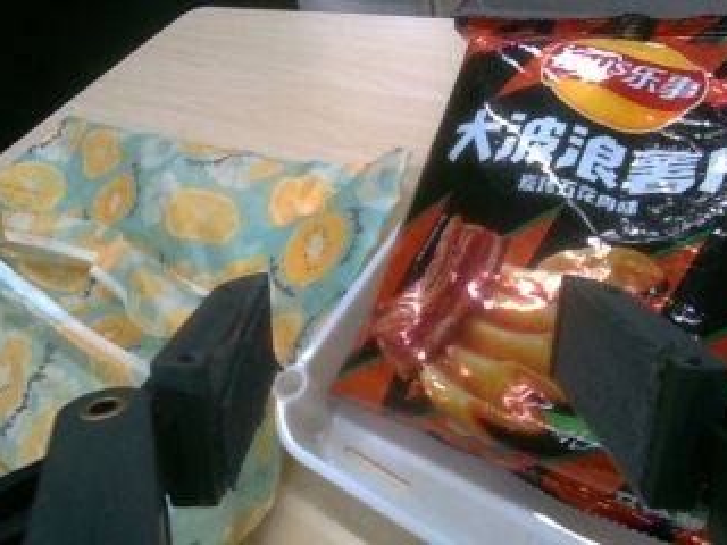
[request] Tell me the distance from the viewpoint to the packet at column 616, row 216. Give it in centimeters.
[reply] Its depth is about 16.8 cm.
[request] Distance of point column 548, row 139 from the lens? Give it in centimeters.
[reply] Maybe 18.6 cm.
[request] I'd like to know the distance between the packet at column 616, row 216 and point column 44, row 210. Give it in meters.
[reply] My estimate is 0.410 m.
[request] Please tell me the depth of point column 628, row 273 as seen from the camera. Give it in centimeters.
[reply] Its depth is about 16.2 cm.
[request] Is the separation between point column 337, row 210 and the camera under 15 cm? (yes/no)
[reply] no
